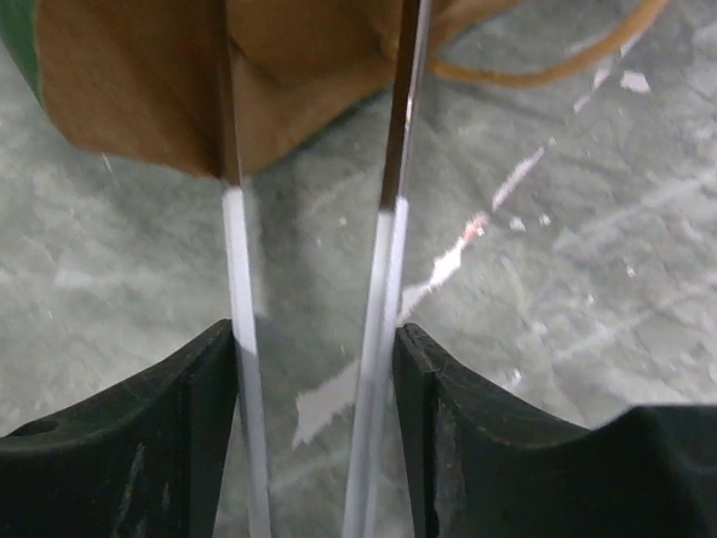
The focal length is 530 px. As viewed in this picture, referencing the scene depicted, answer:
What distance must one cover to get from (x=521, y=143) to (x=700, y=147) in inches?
2.15

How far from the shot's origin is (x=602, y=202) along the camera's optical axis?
0.161 meters

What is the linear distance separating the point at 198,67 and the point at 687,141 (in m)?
0.150

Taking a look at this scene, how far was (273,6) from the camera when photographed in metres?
0.160

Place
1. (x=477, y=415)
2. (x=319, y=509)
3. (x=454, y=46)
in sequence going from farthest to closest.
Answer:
(x=454, y=46)
(x=319, y=509)
(x=477, y=415)

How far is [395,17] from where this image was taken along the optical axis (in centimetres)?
16.3

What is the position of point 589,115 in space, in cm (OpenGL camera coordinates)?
(7.1, 4.7, -16.5)

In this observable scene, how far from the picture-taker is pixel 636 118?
0.543 ft

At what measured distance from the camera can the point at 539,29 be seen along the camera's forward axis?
0.557 feet

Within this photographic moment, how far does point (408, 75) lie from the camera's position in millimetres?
161

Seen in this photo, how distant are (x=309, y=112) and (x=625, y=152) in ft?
0.320

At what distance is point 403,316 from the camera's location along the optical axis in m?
0.155

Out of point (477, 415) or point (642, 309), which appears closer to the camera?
point (477, 415)

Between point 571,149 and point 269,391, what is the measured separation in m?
0.117

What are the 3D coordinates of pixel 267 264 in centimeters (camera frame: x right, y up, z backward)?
(-2.8, 0.1, -15.7)

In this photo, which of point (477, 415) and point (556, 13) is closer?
point (477, 415)

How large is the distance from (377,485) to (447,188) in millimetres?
89

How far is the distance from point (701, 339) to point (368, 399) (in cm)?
9.8

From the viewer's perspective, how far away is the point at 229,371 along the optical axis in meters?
0.105

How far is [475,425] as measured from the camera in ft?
0.246

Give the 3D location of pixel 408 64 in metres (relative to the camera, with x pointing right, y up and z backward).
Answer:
(0.015, 0.062, -0.161)

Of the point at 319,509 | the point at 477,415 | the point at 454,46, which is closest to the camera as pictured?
the point at 477,415
